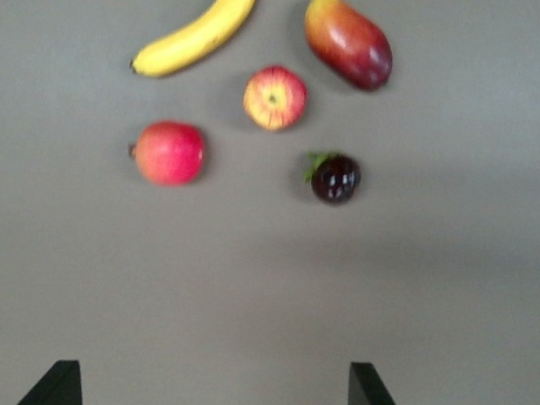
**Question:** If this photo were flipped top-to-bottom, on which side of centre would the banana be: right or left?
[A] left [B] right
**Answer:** A

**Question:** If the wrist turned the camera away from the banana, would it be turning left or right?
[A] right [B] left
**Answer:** A

